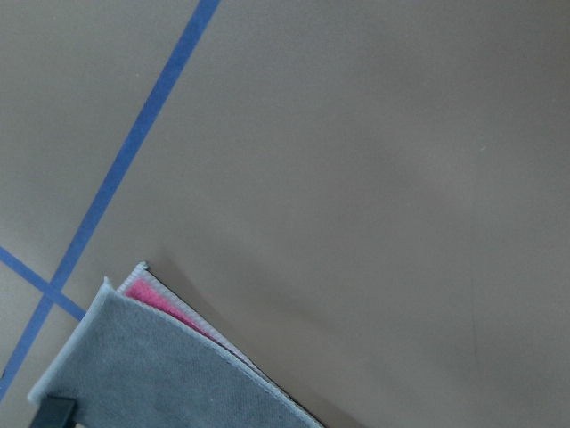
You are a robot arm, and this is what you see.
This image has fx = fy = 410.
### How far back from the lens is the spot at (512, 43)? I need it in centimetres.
20.0cm

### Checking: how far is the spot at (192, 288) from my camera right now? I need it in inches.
10.5in

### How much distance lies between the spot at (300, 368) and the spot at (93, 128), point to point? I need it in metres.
0.201m

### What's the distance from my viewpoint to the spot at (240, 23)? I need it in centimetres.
22.4cm

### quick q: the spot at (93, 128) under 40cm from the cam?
yes

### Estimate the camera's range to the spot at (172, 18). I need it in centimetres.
23.1cm

